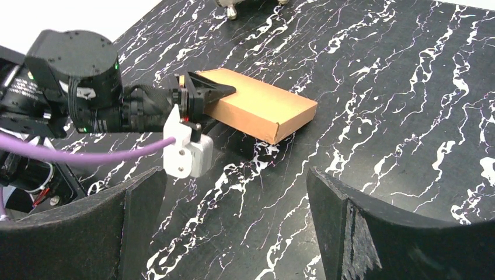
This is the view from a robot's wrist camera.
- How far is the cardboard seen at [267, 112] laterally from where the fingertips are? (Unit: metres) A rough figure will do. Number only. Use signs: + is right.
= +0.04
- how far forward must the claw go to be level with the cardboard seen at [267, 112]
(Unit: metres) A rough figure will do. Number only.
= 0.17
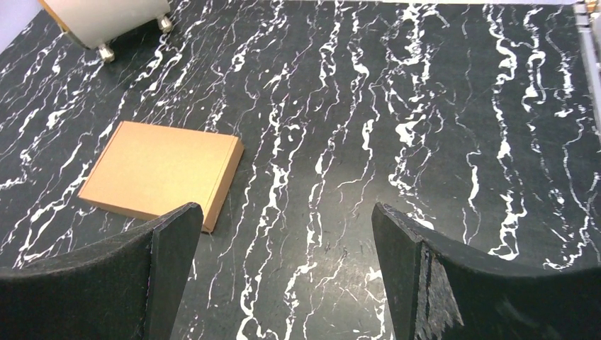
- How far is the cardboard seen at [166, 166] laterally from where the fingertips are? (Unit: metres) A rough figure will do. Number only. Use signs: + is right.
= -0.18
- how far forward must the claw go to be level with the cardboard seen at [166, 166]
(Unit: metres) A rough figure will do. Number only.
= 0.20
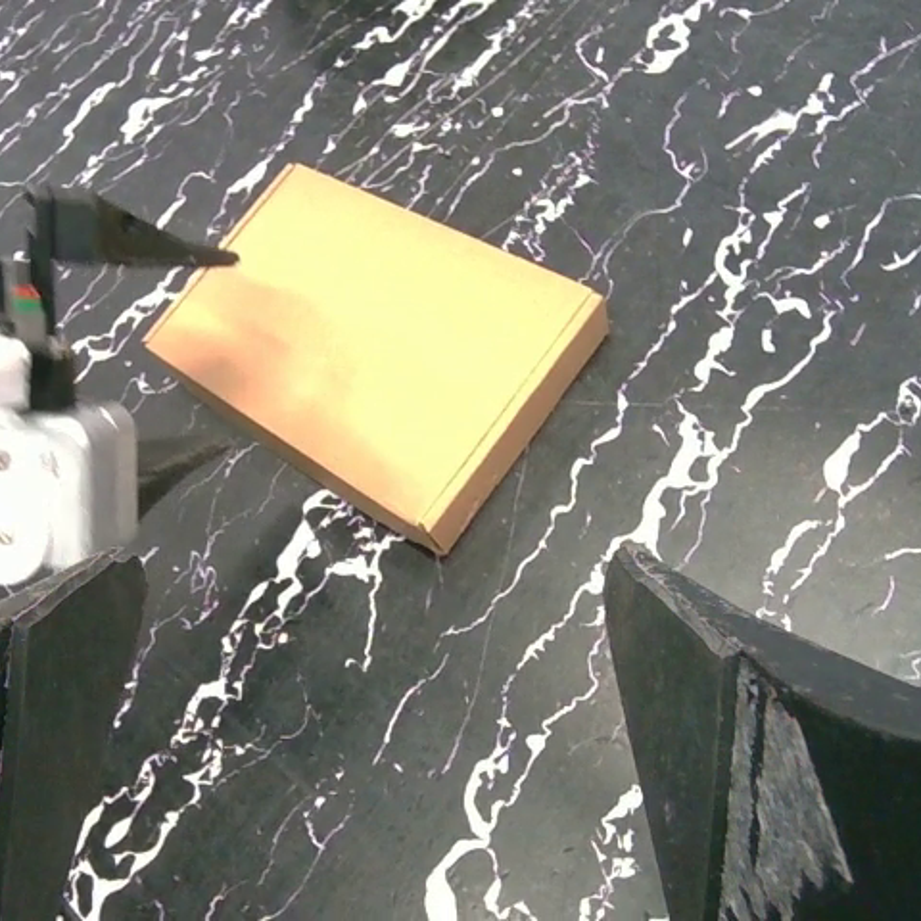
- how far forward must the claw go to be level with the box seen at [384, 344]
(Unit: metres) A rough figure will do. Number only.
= 0.21
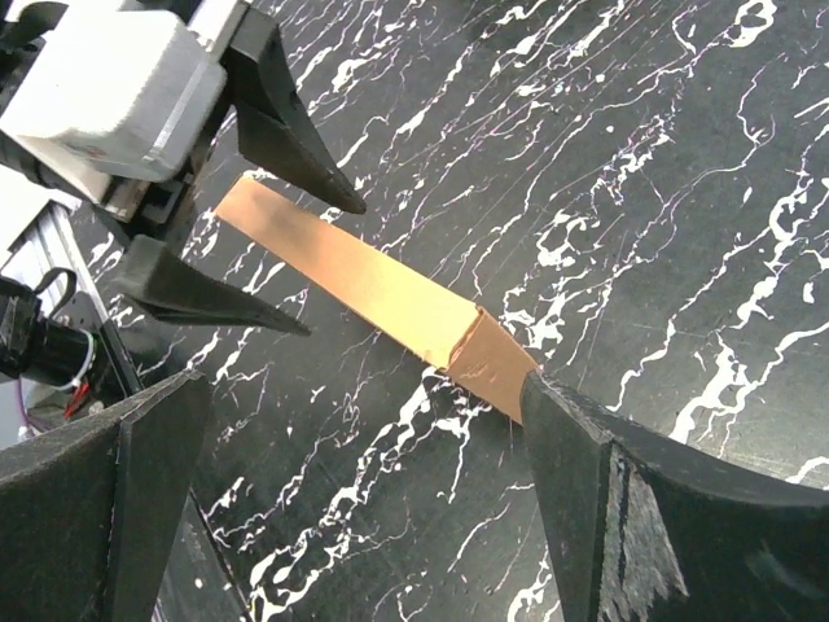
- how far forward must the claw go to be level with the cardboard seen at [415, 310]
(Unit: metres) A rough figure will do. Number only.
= 0.08
